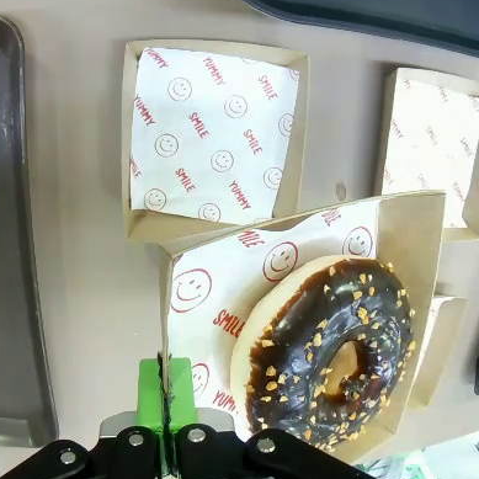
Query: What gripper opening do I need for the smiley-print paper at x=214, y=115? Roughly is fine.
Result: 0.12 meters
